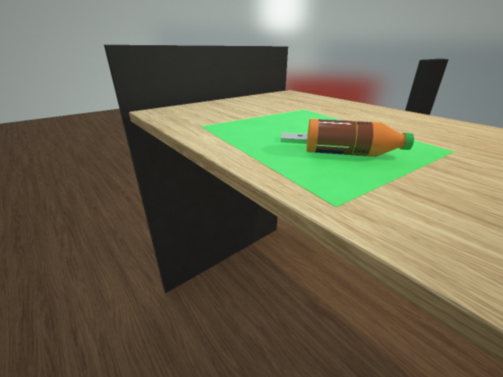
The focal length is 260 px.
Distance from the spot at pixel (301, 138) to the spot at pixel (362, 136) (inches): 4.9
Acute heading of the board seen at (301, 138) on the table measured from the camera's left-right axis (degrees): 9
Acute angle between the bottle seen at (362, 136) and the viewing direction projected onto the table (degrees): 80
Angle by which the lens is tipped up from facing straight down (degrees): 60
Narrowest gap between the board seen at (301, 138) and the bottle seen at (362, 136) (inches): 0.5
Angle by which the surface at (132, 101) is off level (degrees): 90
